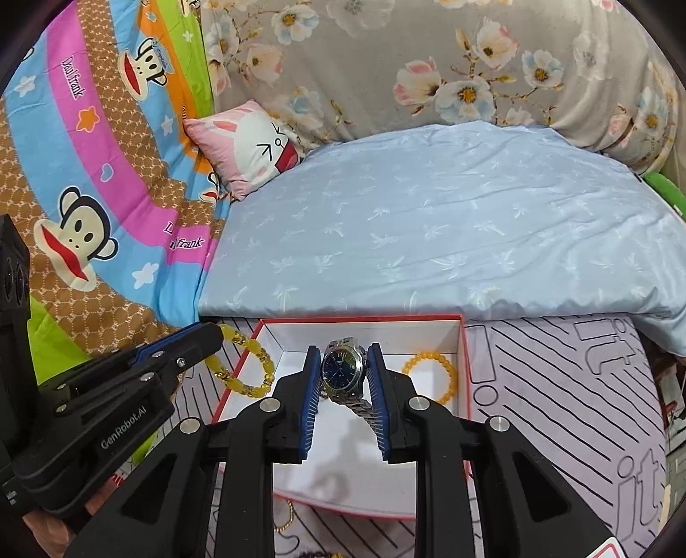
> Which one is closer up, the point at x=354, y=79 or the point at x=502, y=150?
The point at x=502, y=150
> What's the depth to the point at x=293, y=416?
7.3 centimeters
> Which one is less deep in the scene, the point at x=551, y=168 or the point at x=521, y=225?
The point at x=521, y=225
